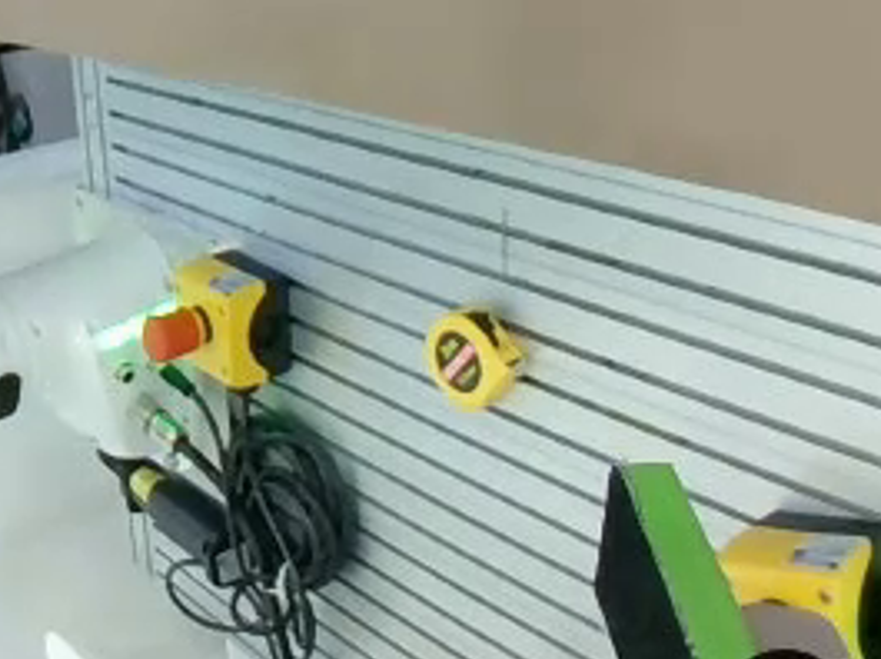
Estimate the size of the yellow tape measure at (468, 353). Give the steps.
True size: about 5.9 cm
Opposite edges: (440, 318), (500, 393)
Size in the image = sqrt((500 - 440)^2 + (393 - 318)^2) = 96 px
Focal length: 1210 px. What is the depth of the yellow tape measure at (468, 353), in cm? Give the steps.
Distance = focal length * true size / size in the image = 1210 * 5.9 / 96 = 74.4 cm
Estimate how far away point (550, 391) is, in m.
0.695
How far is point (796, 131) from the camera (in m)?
0.378
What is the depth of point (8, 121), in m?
3.238
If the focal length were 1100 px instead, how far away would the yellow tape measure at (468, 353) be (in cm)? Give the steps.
Distance = focal length * true size / size in the image = 1100 * 5.9 / 96 = 67.6 cm
